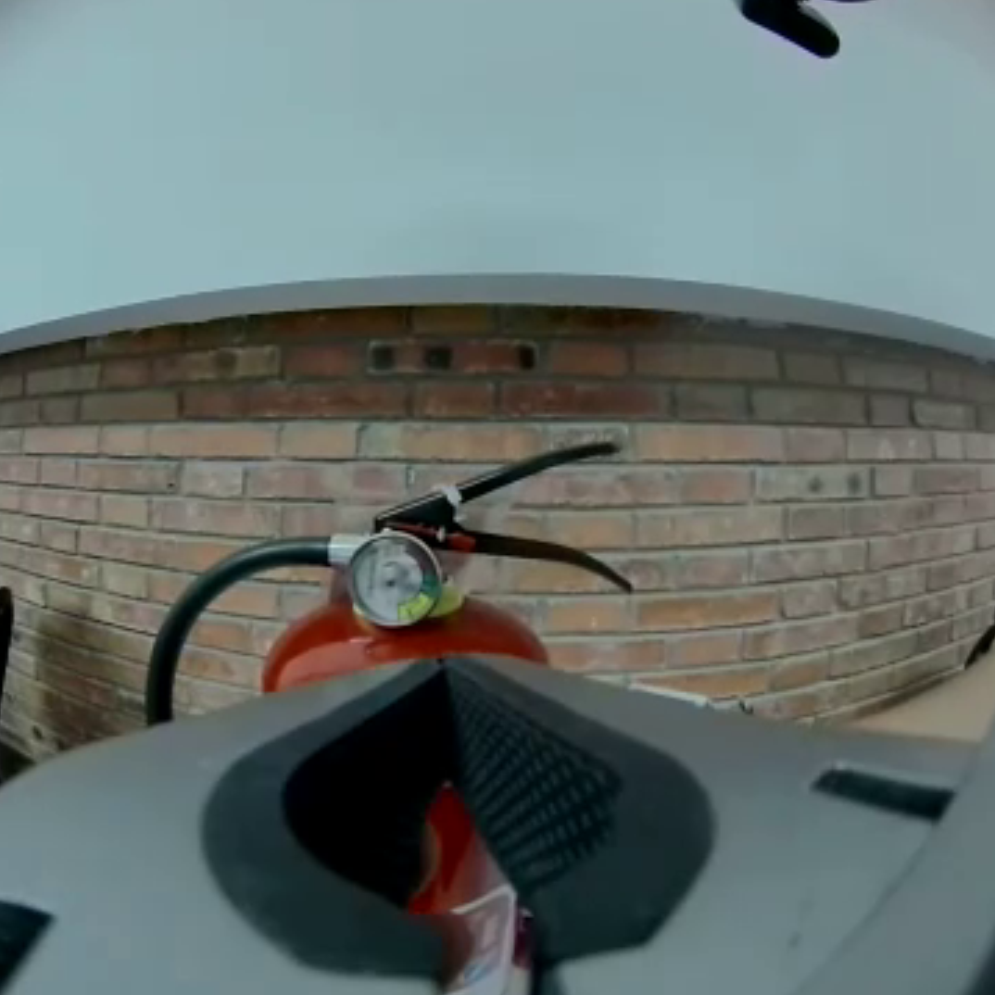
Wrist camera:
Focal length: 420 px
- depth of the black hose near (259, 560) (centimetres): 17.8
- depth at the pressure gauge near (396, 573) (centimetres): 15.5
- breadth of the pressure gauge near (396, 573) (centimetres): 3.6
